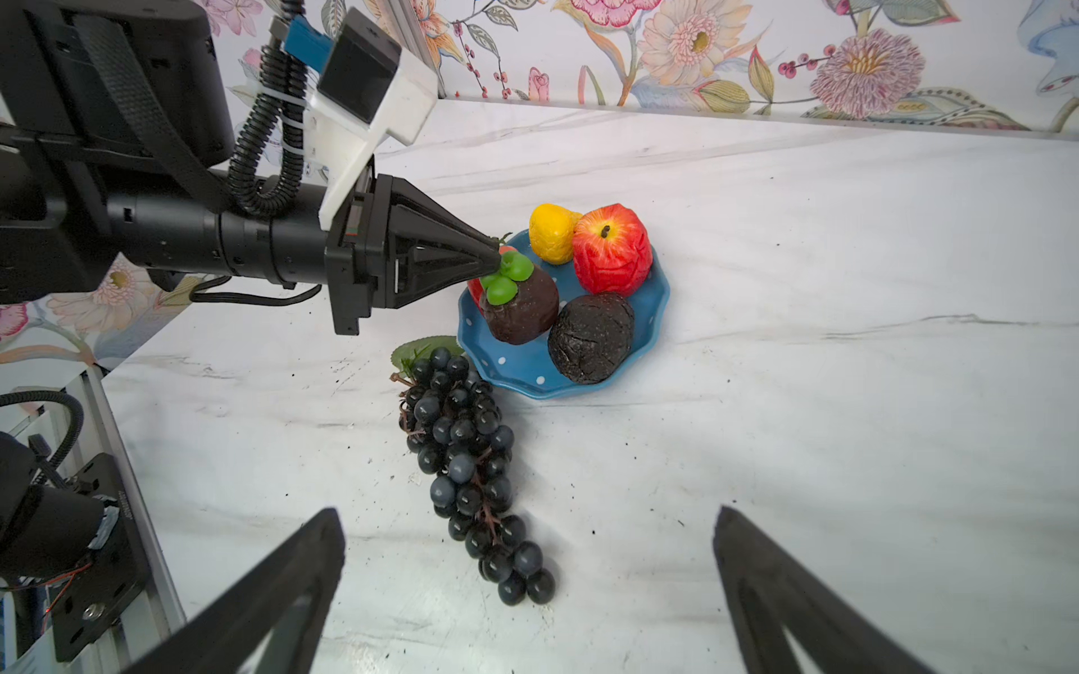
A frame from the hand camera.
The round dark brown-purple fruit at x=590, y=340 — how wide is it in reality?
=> Around 5.7 cm, I'd say.
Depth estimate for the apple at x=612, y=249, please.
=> 30.1 cm from the camera.
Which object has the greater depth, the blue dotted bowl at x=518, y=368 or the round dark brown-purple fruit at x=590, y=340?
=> The blue dotted bowl, by depth.
